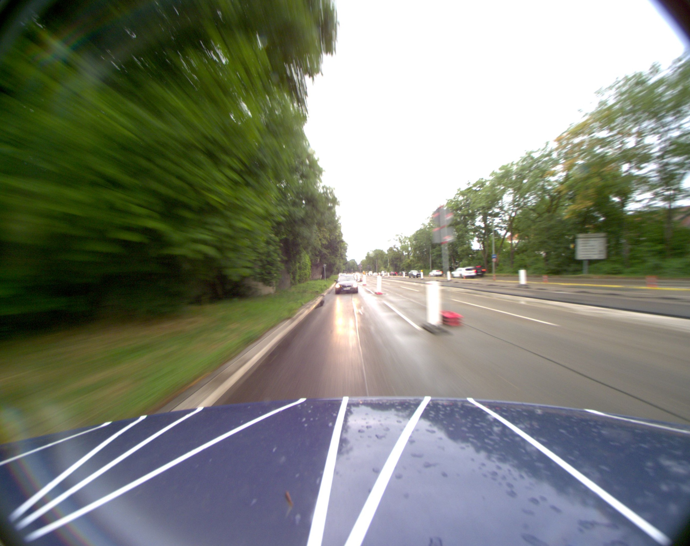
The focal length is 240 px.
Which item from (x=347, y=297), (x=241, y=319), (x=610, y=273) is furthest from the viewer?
(x=610, y=273)

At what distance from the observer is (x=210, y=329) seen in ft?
19.5

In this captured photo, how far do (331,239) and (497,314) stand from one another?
34.8m

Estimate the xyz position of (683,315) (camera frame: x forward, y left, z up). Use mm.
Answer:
(7396, -10281, -1217)

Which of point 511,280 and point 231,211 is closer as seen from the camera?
point 231,211

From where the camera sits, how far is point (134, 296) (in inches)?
205

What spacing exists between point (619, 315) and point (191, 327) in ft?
43.6

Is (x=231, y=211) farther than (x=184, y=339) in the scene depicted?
No

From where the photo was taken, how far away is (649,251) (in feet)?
67.1

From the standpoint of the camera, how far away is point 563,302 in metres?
10.7

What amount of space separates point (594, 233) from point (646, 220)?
7661 millimetres

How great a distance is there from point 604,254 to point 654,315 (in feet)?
77.8

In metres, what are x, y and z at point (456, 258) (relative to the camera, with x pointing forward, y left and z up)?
(59.03, -26.83, 4.20)

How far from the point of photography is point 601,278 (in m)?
23.2

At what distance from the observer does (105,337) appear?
507 centimetres

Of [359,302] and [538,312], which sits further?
[359,302]

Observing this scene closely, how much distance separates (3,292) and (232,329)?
3665mm

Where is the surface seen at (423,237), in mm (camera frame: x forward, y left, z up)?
(63827, -20268, 10030)

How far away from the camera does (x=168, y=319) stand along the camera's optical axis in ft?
18.3

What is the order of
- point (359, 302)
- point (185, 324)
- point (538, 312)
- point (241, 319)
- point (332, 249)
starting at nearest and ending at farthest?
point (185, 324) < point (241, 319) < point (538, 312) < point (359, 302) < point (332, 249)

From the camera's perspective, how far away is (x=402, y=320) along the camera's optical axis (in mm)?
8361

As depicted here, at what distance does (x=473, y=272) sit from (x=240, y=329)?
1430 inches

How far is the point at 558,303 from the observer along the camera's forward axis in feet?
35.3
